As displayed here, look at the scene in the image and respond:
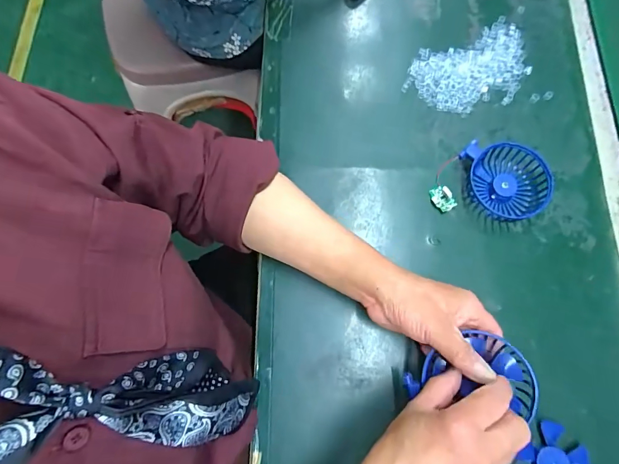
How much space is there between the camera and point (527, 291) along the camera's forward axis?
38.2 cm

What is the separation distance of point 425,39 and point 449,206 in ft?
0.79

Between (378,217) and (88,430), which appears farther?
(378,217)

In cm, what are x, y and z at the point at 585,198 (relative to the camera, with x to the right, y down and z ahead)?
(32.9, -4.0, 41.2)

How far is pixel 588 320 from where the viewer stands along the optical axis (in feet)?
1.22

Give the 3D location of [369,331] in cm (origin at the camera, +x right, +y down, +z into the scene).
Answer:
(6.6, 10.6, 38.9)

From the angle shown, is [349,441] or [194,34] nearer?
[349,441]

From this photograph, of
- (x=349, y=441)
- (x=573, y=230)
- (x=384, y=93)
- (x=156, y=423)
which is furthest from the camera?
(x=384, y=93)

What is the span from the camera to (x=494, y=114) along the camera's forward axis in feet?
1.47

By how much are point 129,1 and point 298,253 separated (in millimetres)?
645

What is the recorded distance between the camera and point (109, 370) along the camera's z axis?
247mm

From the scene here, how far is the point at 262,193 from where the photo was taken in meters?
0.37

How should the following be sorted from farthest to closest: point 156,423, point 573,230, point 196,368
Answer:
point 573,230 → point 196,368 → point 156,423

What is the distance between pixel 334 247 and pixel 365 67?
272mm

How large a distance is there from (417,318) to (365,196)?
0.568 ft

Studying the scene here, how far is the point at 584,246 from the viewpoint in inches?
15.47

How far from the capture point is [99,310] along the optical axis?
0.811 ft

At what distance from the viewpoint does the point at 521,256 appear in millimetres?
395

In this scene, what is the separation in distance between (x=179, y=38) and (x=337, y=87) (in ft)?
1.13

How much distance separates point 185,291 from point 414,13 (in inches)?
18.21

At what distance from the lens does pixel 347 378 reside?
1.241 ft

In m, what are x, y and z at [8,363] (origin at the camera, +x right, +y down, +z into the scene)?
(-0.139, 0.061, 0.184)

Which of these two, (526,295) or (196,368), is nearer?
(196,368)
